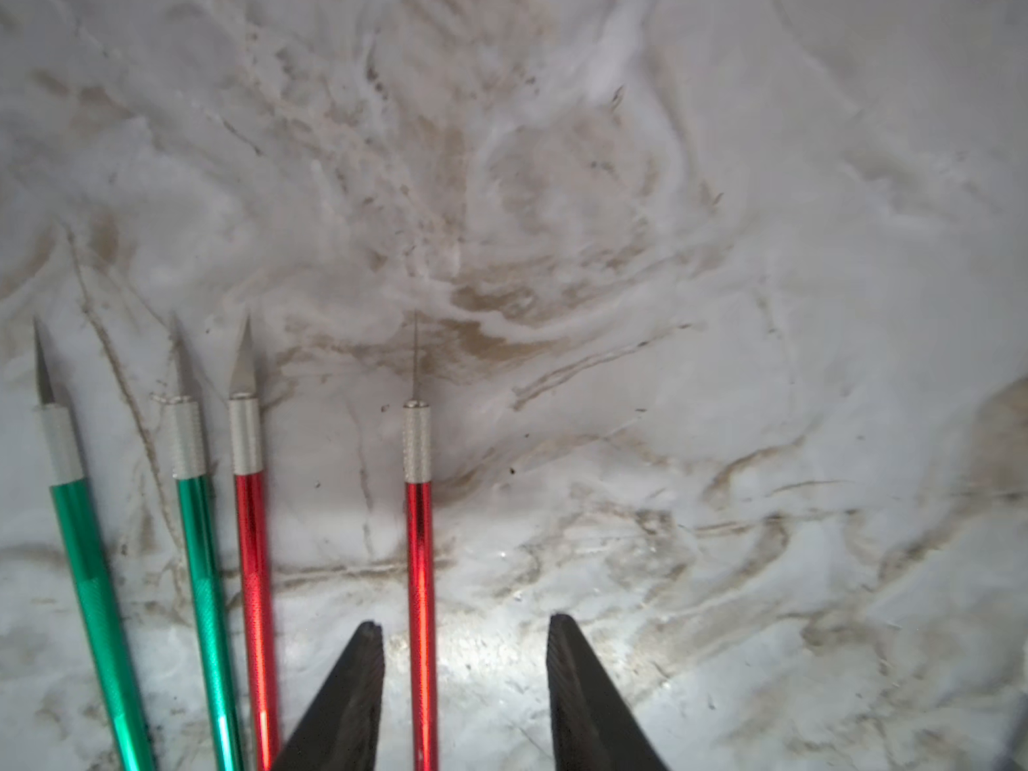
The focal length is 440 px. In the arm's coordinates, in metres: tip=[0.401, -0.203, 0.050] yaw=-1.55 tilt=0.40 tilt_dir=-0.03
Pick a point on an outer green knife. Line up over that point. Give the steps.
Outer green knife: pixel (82, 562)
Spot straight below the gripper: (456, 563)
Error right in the image ≈ -0.107 m
Error up in the image ≈ 0.003 m
Image right, in the arm's axes = (cos(yaw), sin(yaw)) = (cos(-1.55), sin(-1.55)) = (0.021, -1.000)
Image up, in the arm's axes = (-sin(yaw), cos(yaw)) = (1.000, 0.021)
Move = error right · image right + error up · image up = -0.107 · (0.021, -1.000) + 0.003 · (1.000, 0.021) = (0.001, 0.107) m
Goal = tip + move = (0.401, -0.203) + (0.001, 0.107) = (0.402, -0.096) m
Distance to move = √(0.001² + 0.107²) = 0.107 m
Lined up before moving (within 0.02 m)? 0.107 ≥ 0.02, so no
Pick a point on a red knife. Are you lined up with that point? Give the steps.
Red knife: pixel (420, 528)
Spot straight below the gripper: (456, 563)
Error right in the image ≈ -0.010 m
Error up in the image ≈ 0.011 m
Image right, in the arm's axes = (cos(yaw), sin(yaw)) = (cos(-1.55), sin(-1.55)) = (0.021, -1.000)
Image up, in the arm's axes = (-sin(yaw), cos(yaw)) = (1.000, 0.021)
Move = error right · image right + error up · image up = -0.010 · (0.021, -1.000) + 0.011 · (1.000, 0.021) = (0.011, 0.010) m
Goal = tip + move = (0.401, -0.203) + (0.011, 0.010) = (0.412, -0.193) m
Distance to move = √(0.011² + 0.010²) = 0.015 m
Lined up (within 0.02 m)? 0.015 < 0.02, so yes
